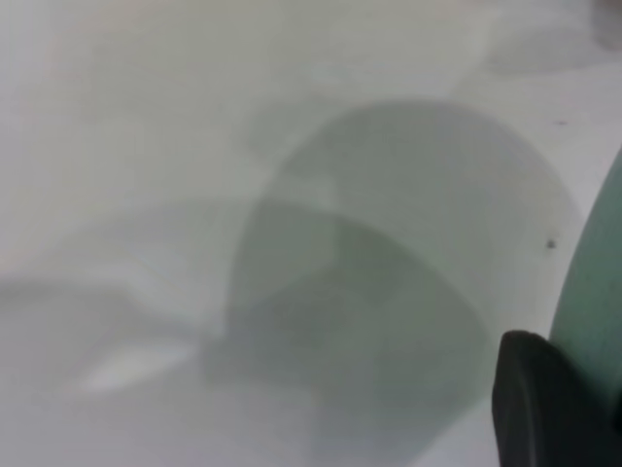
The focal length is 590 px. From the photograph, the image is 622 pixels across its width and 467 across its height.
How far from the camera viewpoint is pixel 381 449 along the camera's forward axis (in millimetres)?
228

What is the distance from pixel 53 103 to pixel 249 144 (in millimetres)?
64

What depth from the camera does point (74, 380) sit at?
0.179 m

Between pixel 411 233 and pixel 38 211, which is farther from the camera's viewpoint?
pixel 411 233

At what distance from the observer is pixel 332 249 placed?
228 millimetres

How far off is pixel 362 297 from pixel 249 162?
0.068m

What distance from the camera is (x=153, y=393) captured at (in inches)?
7.46

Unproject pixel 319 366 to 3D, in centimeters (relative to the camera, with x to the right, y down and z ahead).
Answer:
(0.1, 4.6, 21.9)

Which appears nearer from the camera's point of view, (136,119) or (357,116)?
(136,119)

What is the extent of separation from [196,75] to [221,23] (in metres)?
0.023

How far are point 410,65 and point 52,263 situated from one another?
166mm

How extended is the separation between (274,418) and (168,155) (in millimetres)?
98

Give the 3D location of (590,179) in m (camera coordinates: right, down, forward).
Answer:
(0.138, -0.031, 0.305)

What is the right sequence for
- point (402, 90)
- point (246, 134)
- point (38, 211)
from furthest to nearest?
point (402, 90) → point (246, 134) → point (38, 211)

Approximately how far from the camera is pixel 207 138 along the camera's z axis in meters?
0.206

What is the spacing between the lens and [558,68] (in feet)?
0.998

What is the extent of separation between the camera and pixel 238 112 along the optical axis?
0.211 meters

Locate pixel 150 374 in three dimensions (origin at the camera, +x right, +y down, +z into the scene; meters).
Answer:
(-0.053, 0.042, 0.190)

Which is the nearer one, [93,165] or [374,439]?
[93,165]

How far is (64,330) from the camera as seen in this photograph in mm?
179

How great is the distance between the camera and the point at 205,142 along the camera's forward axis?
0.206m

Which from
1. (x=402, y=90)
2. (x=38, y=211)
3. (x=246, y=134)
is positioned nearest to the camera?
(x=38, y=211)

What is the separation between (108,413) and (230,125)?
0.336 feet
